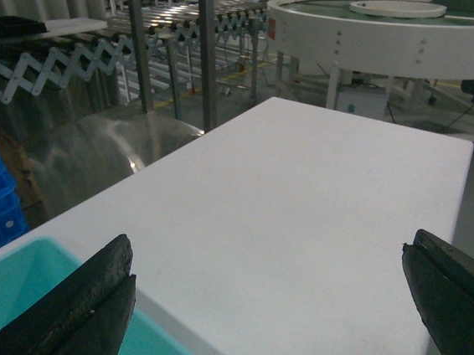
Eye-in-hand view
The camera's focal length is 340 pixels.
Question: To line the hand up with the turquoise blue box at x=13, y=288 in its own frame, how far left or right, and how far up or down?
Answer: left: 22.2 centimeters, then down: 19.0 centimeters

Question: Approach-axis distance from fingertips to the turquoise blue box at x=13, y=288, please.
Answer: ~13.7 centimeters

